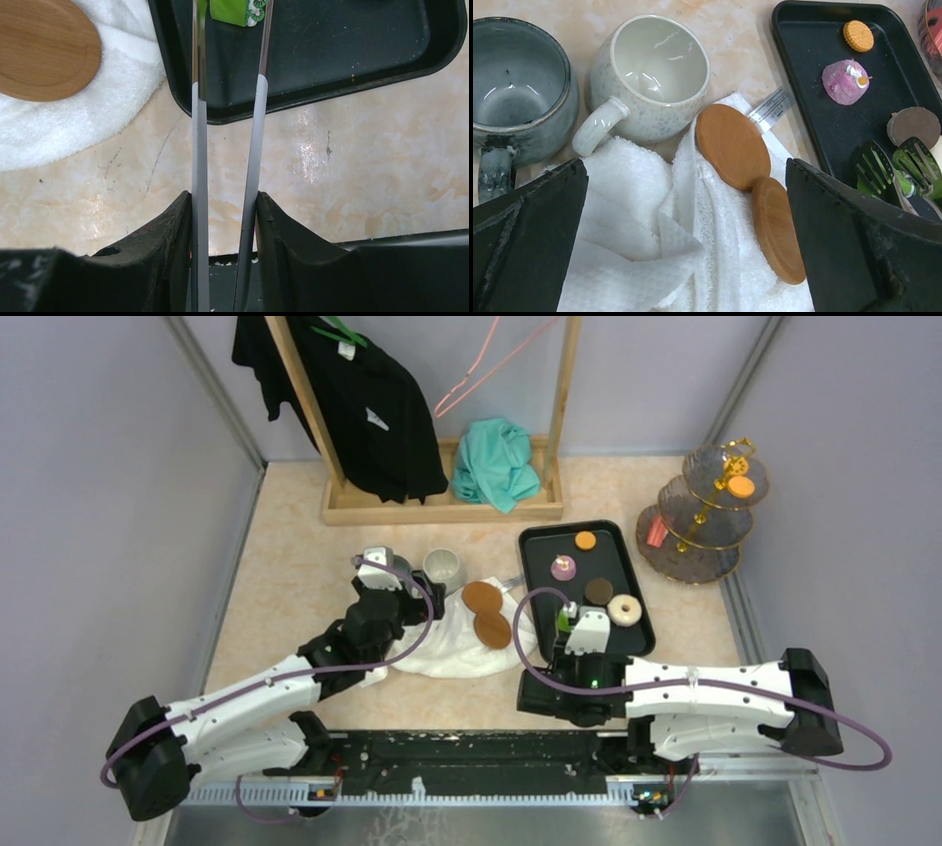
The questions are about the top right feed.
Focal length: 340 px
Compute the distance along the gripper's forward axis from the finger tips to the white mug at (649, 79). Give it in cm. 16.2
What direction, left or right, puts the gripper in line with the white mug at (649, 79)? left
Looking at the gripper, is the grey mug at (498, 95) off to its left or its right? left
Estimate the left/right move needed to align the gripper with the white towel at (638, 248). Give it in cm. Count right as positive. -3.0
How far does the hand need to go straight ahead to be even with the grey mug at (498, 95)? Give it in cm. 11.5
